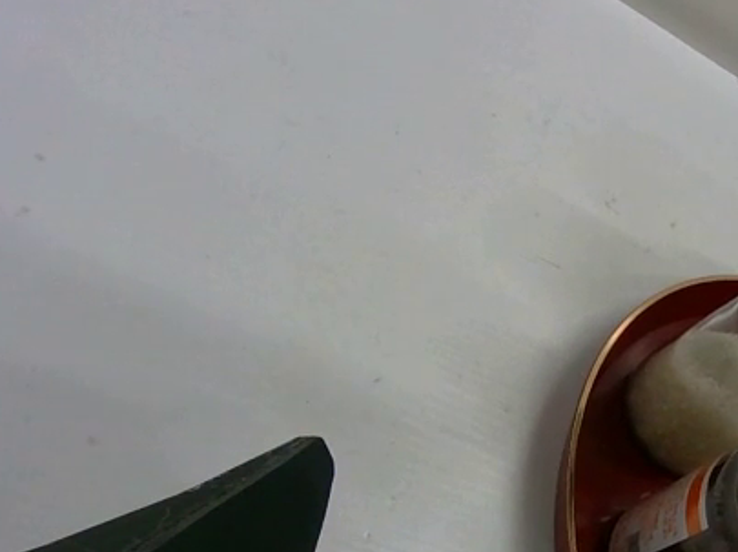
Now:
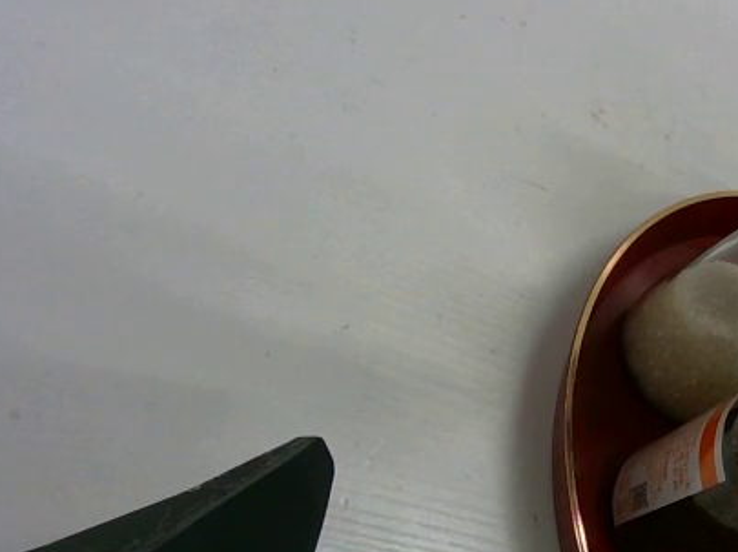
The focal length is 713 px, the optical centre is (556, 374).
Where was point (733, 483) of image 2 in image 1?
[714, 531]
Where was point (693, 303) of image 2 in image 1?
[690, 365]
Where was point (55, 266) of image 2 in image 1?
[133, 316]
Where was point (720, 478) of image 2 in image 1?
[703, 526]
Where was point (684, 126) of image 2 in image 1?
[688, 215]
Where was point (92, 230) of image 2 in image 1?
[165, 286]
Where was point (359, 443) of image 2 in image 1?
[382, 485]
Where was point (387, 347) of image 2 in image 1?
[411, 399]
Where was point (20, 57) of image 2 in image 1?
[119, 141]
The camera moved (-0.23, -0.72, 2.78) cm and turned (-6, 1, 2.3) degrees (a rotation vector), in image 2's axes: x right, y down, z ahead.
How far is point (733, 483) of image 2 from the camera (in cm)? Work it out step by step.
In image 1: (714, 531)
Lens distortion: small
With the camera's turn undone = (714, 531) rotated by (6, -1, -2.3) degrees = (703, 448)
Parallax in y = 448 - 483 = -35 px
Pixels from centre = 448 - 374 = 74 px
Depth = (focal length * move down - pixels from centre * move ahead) / parallax = (713 * (-0.72) - 74 * 2.78) / (-35) = (-513.36 - 205.72) / (-35) = -719.08 / (-35) = 20.5 cm
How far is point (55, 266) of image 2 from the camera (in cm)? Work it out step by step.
In image 1: (133, 316)
Lens distortion: too large to triangulate
Estimated depth ~ 20.6 cm
